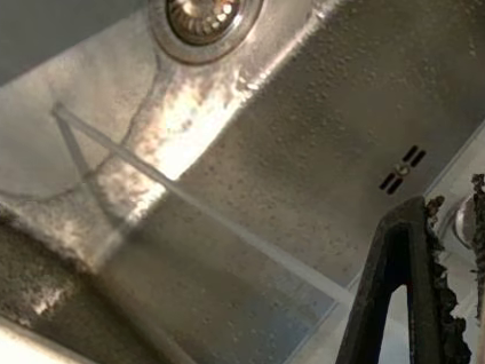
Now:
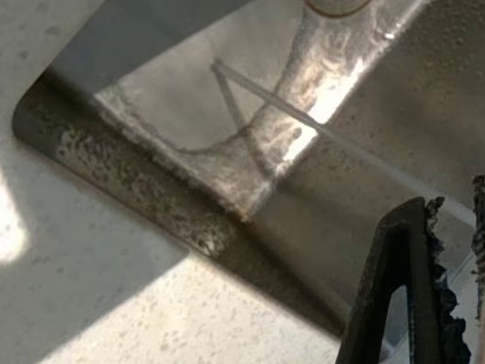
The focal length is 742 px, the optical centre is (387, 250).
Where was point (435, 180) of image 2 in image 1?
[294, 235]
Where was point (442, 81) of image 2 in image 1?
[305, 135]
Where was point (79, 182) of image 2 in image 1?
out of view
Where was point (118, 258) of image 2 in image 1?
out of view
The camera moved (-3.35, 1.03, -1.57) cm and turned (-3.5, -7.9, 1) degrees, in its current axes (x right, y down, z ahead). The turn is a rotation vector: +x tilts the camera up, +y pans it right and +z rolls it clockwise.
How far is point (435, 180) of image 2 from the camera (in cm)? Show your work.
Same point in image 1: (294, 235)
Lens distortion: small
With the camera's turn undone = (294, 235) rotated by (3.5, 7.9, -1) degrees = (396, 190)
Disparity in x = 396 − 435 = -39 px
Pixels from centre = 396 − 387 = 9 px
Depth = (focal length × move right − pixels from centre × move ahead) / disparity = (742 × (-3.35) − 9 × (-1.57)) / (-39) = (-2485.7 − (-14.13)) / (-39) = -2471.57 / (-39) = 63.4 cm
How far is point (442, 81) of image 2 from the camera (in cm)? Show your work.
Same point in image 1: (305, 135)
Lens distortion: small
With the camera's turn undone = (305, 135) rotated by (3.5, 7.9, -1) degrees = (405, 89)
Disparity in x = 405 − 442 = -37 px
Pixels from centre = 405 − 387 = 18 px
Depth = (focal length × move right − pixels from centre × move ahead) / disparity = (742 × (-3.35) − 18 × (-1.57)) / (-37) = (-2485.7 − (-28.26)) / (-37) = -2457.44 / (-37) = 66.4 cm
